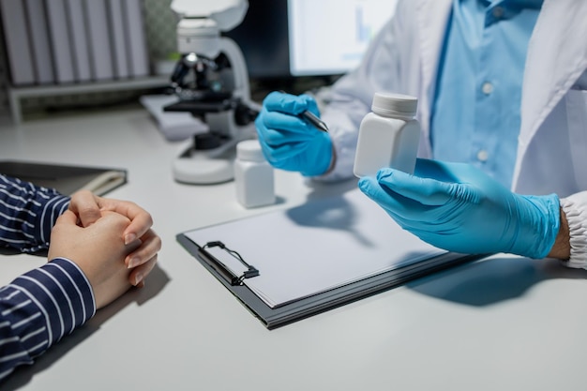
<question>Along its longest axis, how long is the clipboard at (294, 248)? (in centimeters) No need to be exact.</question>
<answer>30 centimeters or so.</answer>
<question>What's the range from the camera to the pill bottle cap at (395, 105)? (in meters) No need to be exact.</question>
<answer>Depth: 0.74 meters.</answer>
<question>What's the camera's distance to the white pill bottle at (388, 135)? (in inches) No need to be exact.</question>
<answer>About 29 inches from the camera.</answer>
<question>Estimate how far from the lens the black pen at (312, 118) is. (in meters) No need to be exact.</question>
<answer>0.92 meters from the camera.</answer>
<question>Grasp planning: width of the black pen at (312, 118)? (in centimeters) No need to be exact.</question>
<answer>Best guess: 1 centimeter.</answer>
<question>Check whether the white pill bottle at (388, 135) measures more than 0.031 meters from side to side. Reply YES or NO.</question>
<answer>YES</answer>
